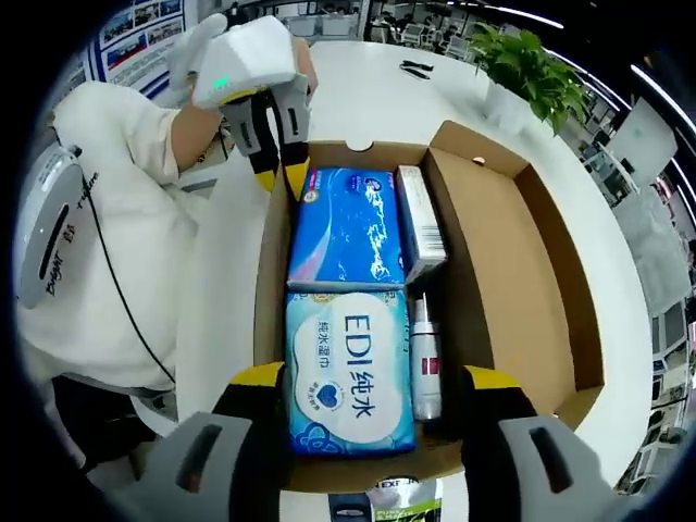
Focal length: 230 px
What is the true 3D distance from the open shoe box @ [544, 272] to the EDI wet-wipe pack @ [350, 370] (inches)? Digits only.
8.8
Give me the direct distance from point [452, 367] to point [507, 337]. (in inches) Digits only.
2.2
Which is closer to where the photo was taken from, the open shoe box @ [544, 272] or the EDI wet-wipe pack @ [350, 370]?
EDI wet-wipe pack
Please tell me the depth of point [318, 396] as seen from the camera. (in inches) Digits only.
5.3
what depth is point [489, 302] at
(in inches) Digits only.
5.8
